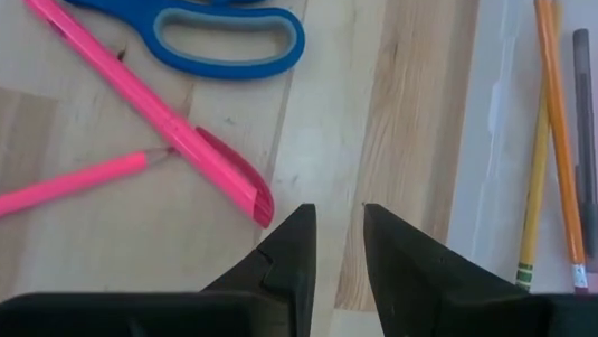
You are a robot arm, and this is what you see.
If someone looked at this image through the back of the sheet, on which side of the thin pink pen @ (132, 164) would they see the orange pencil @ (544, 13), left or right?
Left.

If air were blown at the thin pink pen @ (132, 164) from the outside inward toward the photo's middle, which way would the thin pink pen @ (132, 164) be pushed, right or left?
Right.

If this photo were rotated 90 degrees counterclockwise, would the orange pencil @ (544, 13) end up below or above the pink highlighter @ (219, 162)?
Above.

